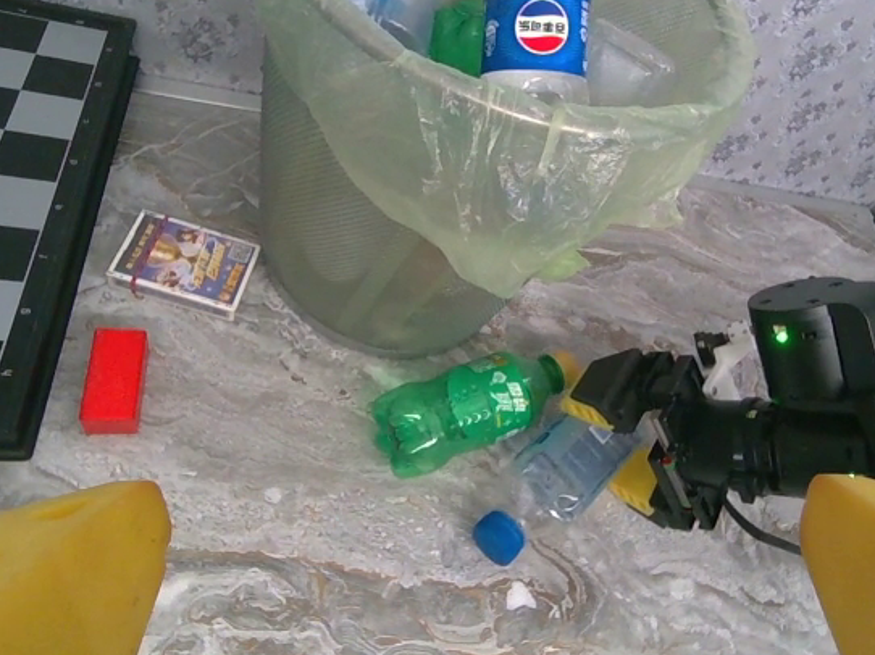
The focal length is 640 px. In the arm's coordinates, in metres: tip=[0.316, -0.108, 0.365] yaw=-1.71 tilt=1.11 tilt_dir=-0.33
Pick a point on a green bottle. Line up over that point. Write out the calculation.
Green bottle: pixel (457, 408)
Spot straight below the gripper: below the picture
Error right in the picture ~ 0.092 m
Error up in the picture ~ 0.152 m
Picture right, in the arm's axes = (cos(yaw), sin(yaw)) = (cos(-1.71), sin(-1.71)) = (-0.139, -0.990)
Picture up, in the arm's axes = (-sin(yaw), cos(yaw)) = (0.990, -0.139)
Move = error right * picture right + error up * picture up = 0.092 * (-0.139, -0.990) + 0.152 * (0.990, -0.139) = (0.138, -0.112) m
Goal = tip + move = (0.316, -0.108) + (0.138, -0.112) = (0.454, -0.220) m
Length of the move = sqrt(0.138**2 + (-0.112)**2) = 0.178 m
Lined up before moving (within 0.02 m)? 0.178 >= 0.02, so no
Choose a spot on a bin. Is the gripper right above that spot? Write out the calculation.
Bin: pixel (352, 260)
Spot straight below the gripper: below the picture
Error right in the picture ~ 0.002 m
Error up in the picture ~ 0.207 m
Picture right, in the arm's axes = (cos(yaw), sin(yaw)) = (cos(-1.71), sin(-1.71)) = (-0.139, -0.990)
Picture up, in the arm's axes = (-sin(yaw), cos(yaw)) = (0.990, -0.139)
Move = error right * picture right + error up * picture up = 0.002 * (-0.139, -0.990) + 0.207 * (0.990, -0.139) = (0.205, -0.031) m
Goal = tip + move = (0.316, -0.108) + (0.205, -0.031) = (0.521, -0.139) m
Length of the move = sqrt(0.205**2 + (-0.031)**2) = 0.207 m
Lined up (within 0.02 m)? 0.207 >= 0.02, so no
